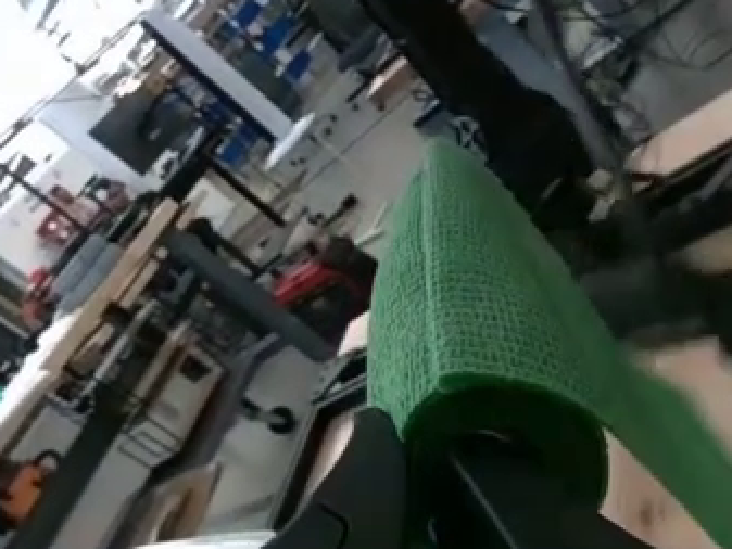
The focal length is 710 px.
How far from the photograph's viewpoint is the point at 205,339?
2.960 metres

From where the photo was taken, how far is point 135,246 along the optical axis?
2.236 metres

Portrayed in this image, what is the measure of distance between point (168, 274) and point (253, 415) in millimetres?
719

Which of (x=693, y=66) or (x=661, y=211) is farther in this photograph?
(x=693, y=66)

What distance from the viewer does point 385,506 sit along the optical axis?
70 millimetres

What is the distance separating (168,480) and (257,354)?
61.0cm

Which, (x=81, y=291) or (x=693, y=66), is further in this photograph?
(x=693, y=66)

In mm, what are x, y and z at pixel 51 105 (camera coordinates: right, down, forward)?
(-1931, -1034, 4340)

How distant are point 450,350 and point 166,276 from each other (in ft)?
9.972

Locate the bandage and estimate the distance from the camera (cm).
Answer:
[496,391], 9.5 cm

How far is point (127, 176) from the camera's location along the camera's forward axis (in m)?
4.460

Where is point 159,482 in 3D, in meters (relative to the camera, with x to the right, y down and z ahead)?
(-0.771, 0.779, 2.571)

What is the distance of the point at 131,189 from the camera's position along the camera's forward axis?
4456 mm

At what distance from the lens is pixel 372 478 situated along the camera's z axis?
0.254 feet

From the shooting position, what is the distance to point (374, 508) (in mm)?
70

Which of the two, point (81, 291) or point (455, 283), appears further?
point (81, 291)

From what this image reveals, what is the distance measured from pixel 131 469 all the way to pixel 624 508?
256.6 cm

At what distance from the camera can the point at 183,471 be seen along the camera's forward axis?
2491mm
